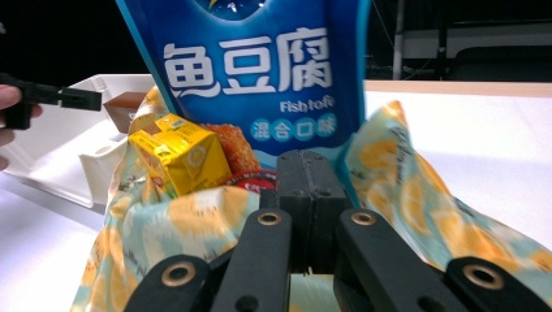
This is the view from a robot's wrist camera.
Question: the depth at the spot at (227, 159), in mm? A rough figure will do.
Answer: 212 mm

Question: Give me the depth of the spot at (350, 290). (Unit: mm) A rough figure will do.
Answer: 72 mm

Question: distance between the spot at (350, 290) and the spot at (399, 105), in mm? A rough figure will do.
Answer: 129 mm

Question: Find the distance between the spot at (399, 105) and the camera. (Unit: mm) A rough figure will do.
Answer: 169 mm

